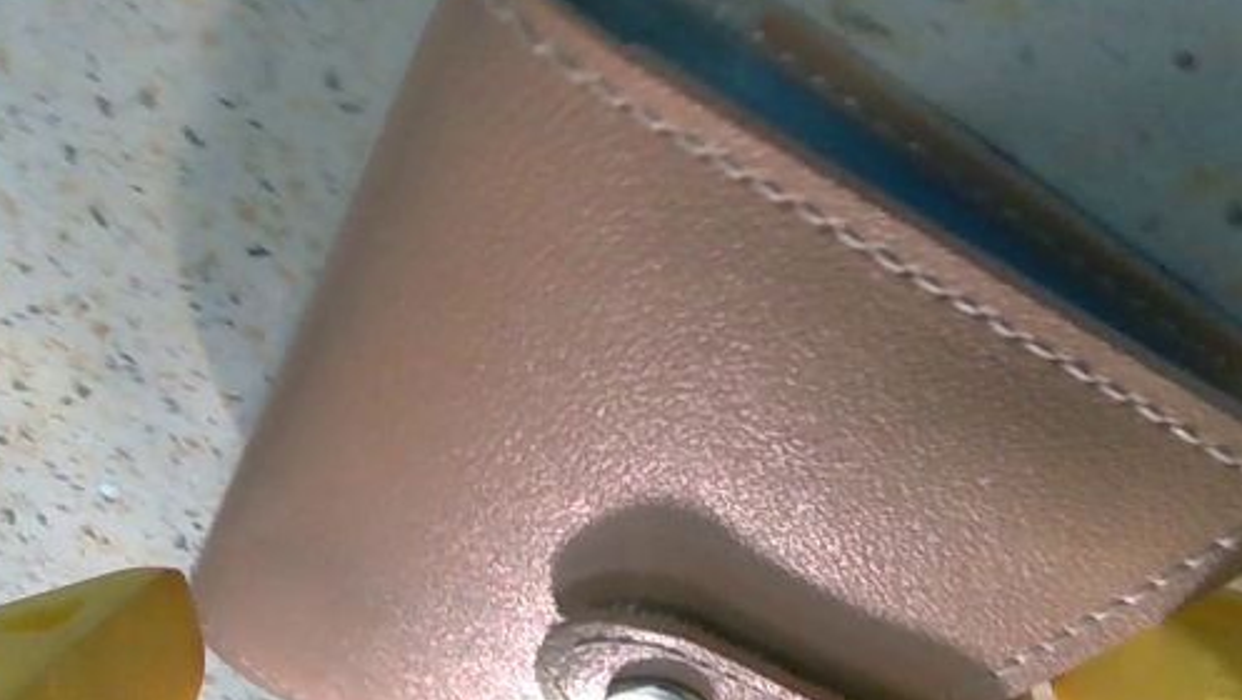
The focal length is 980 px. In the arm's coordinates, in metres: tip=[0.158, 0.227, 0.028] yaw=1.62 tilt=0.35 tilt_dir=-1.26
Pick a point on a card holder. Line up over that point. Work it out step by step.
Card holder: pixel (755, 398)
Where the gripper would land: (622, 618)
Gap right in the image ~ 0.012 m
Gap up in the image ~ 0.031 m
Image right, in the arm's axes = (cos(yaw), sin(yaw)) = (cos(1.62), sin(1.62)) = (-0.049, 0.999)
Image up, in the arm's axes = (-sin(yaw), cos(yaw)) = (-0.999, -0.049)
Move = gap right * image right + gap up * image up = 0.012 * (-0.049, 0.999) + 0.031 * (-0.999, -0.049) = (-0.032, 0.010) m
Target = tip + move = (0.158, 0.227) + (-0.032, 0.010) = (0.126, 0.237) m
Length of the move = sqrt((-0.032)**2 + 0.010**2) = 0.034 m
Lined up to begin with (within 0.02 m)? 0.034 >= 0.02, so no
